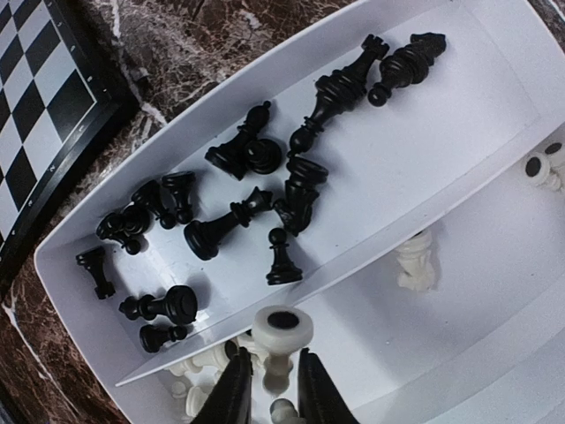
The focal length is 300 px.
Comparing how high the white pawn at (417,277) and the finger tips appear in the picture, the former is higher.
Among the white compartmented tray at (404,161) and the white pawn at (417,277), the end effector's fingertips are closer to the white pawn.
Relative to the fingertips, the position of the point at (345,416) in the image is lower.
